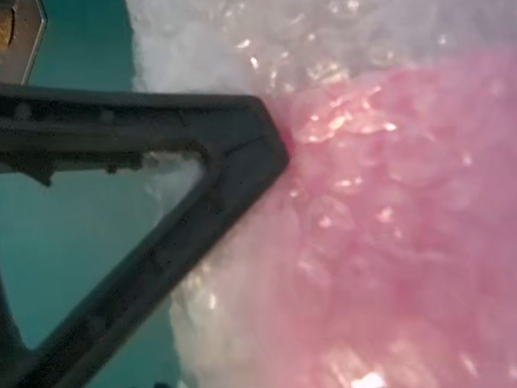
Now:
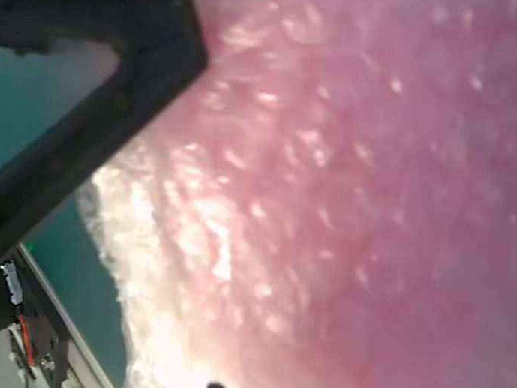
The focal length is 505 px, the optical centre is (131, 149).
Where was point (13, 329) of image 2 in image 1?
out of view
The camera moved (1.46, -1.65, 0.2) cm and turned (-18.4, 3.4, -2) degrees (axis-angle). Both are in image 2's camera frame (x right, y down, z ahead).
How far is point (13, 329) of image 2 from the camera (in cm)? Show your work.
Same point in image 1: out of view, so can't triangulate
Depth by eye ≈ 51.6 cm
